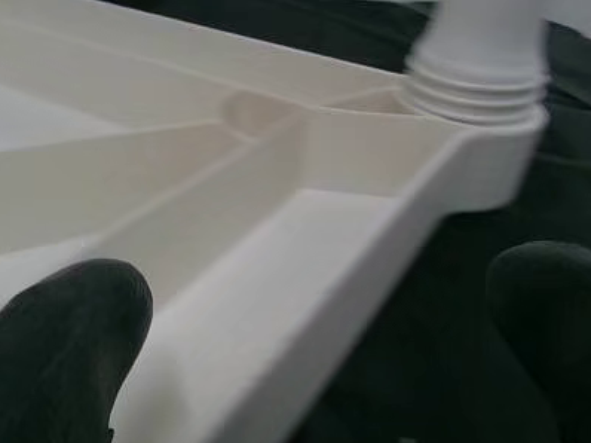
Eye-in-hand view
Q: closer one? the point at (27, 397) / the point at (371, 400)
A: the point at (27, 397)
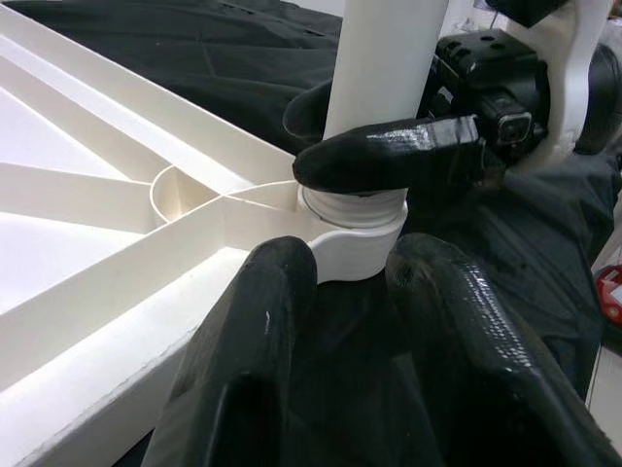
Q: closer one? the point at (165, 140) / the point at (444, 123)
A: the point at (444, 123)
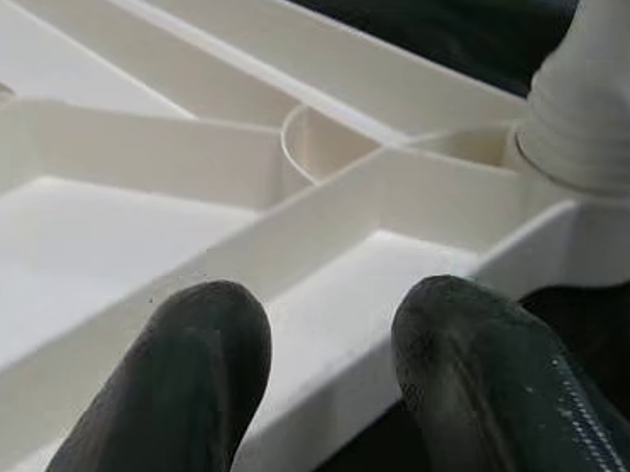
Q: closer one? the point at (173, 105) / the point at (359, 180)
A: the point at (359, 180)
